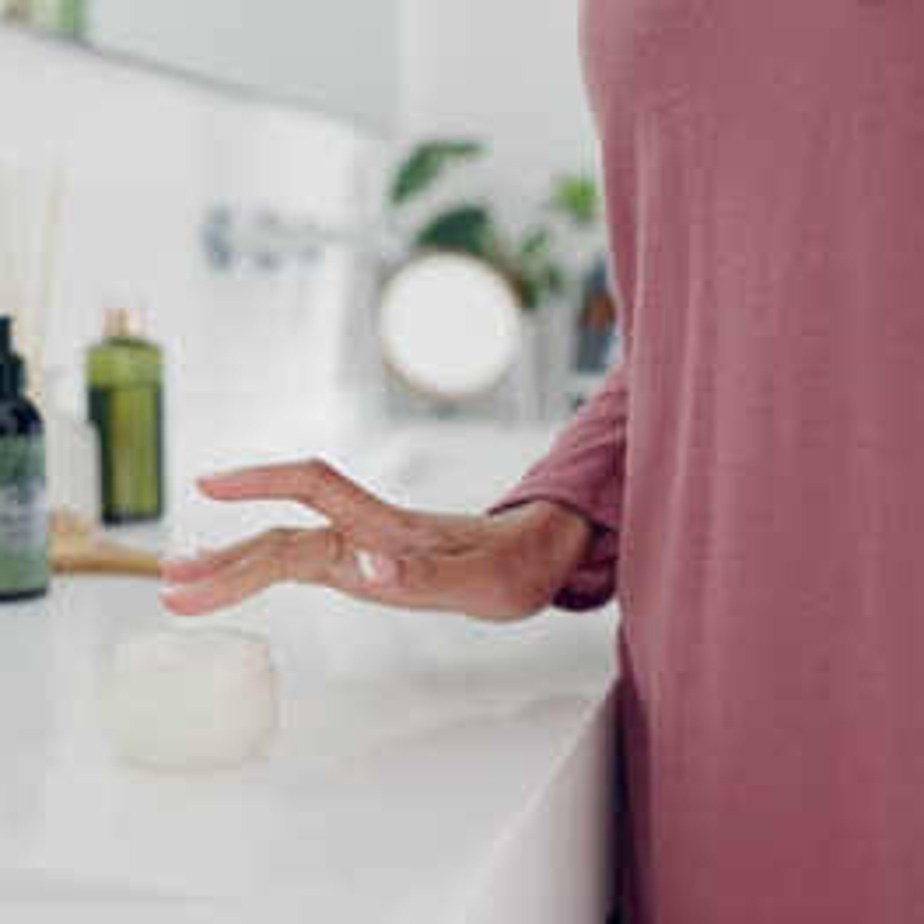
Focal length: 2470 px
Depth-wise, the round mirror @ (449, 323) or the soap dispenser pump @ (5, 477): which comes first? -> The soap dispenser pump.
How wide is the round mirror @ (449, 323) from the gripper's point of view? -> Approximately 16.0 centimeters.
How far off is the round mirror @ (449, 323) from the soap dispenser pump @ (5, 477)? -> Approximately 121.4 centimeters.
